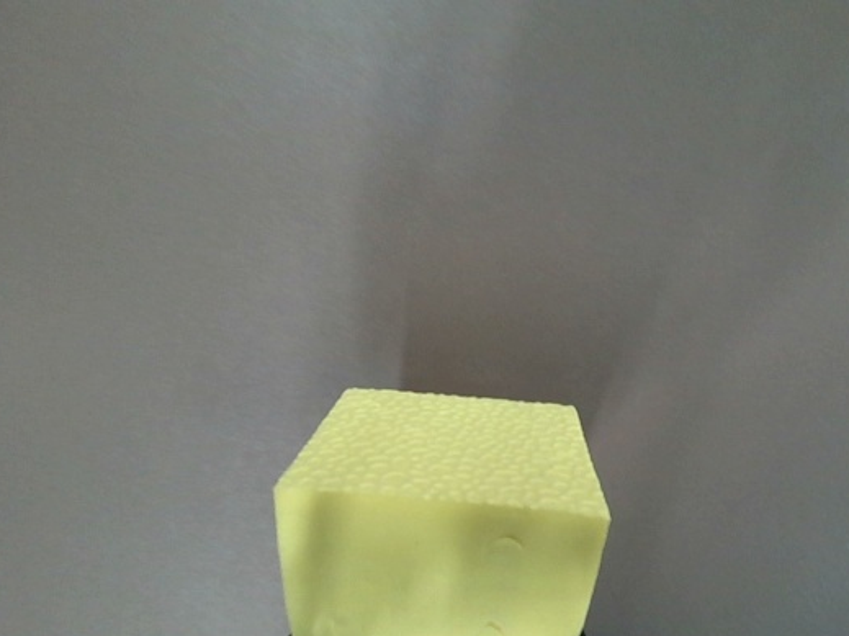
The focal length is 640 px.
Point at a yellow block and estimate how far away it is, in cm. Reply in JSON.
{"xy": [440, 519], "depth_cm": 11.5}
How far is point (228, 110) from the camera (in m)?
0.180
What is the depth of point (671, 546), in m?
0.234
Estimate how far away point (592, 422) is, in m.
0.216
